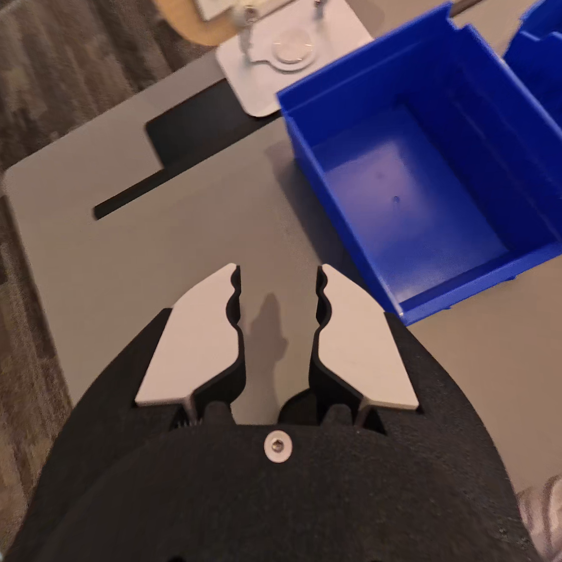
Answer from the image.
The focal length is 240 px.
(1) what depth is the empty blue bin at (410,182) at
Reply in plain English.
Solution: Looks like 334 mm.
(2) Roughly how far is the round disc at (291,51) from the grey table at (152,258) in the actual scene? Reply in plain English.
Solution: I'd say 394 mm.
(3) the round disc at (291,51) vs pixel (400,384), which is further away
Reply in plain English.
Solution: The round disc at (291,51).
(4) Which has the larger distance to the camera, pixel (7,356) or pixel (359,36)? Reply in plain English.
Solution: The farther one is pixel (7,356).
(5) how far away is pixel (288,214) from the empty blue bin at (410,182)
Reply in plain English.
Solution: Around 178 mm.
